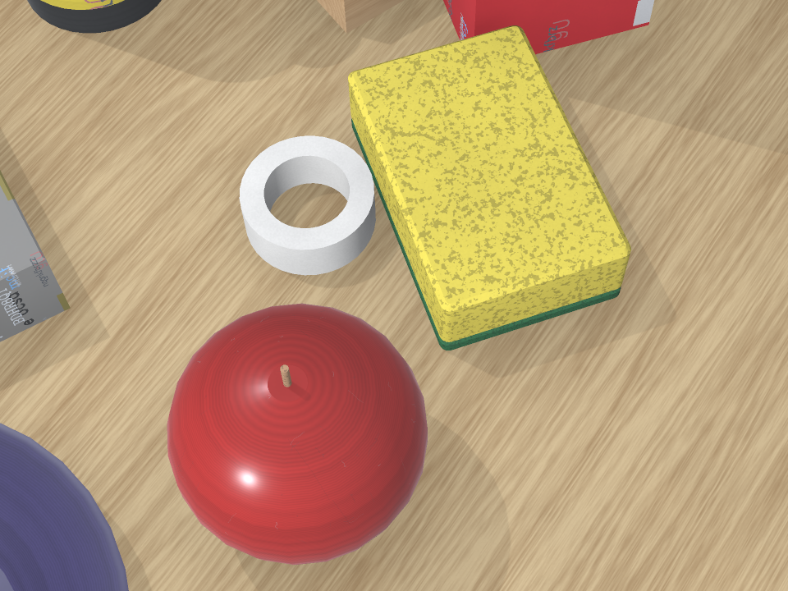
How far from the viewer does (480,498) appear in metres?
0.461

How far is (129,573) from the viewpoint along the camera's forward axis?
0.451 metres

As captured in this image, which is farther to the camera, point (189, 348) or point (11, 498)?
point (189, 348)

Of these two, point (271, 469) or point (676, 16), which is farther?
point (676, 16)

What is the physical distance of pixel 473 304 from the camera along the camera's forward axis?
0.461 m

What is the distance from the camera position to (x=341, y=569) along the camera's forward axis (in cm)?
45.0

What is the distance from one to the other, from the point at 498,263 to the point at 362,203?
0.201 feet

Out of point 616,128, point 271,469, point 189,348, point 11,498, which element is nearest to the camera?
point 271,469

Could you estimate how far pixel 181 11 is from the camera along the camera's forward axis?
0.565 meters

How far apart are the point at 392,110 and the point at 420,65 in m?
0.023

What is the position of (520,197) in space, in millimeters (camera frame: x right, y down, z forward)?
(45, -35, 478)

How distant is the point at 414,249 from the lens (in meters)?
0.477

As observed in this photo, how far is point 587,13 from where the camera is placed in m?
0.536

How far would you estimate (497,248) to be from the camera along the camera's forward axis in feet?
1.538

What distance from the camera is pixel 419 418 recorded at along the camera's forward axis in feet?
1.372

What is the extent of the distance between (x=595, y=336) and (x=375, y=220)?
9.5 centimetres

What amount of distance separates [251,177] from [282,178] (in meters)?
0.015

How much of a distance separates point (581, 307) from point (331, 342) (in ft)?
0.402

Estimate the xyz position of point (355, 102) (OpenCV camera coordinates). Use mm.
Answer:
(-14, -73, 505)

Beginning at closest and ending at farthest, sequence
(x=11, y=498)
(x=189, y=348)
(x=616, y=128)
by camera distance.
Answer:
(x=11, y=498)
(x=189, y=348)
(x=616, y=128)

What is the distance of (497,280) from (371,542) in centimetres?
9.9

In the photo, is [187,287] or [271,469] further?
[187,287]

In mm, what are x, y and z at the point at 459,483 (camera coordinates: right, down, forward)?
(23, 65, 464)
